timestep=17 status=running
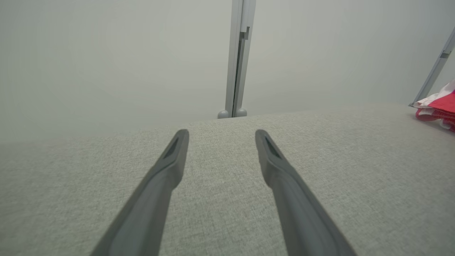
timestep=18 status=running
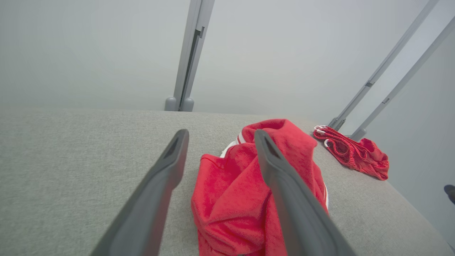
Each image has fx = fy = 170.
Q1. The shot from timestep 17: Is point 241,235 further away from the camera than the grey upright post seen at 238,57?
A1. no

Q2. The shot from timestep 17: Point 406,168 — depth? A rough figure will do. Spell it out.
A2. nineteen centimetres

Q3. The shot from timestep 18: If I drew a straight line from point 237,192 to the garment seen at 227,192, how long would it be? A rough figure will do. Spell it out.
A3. one centimetre

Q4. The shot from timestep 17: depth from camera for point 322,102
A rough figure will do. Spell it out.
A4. seventy-three centimetres

